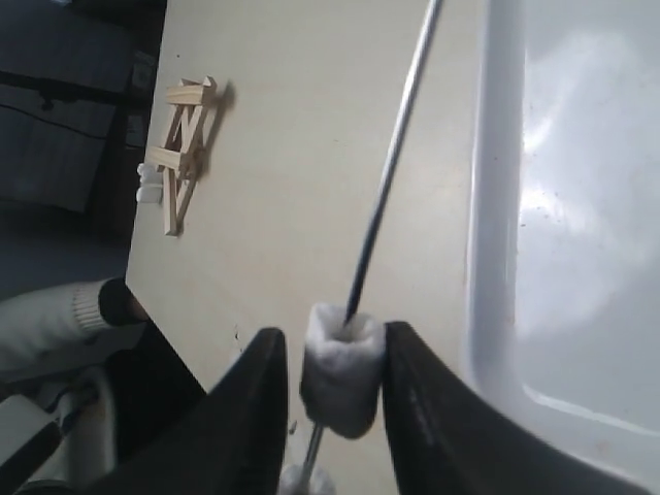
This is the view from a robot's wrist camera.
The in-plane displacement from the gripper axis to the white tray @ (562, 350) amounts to 9.1cm to the right and 4.2cm down.
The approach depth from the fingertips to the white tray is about 7.0cm.
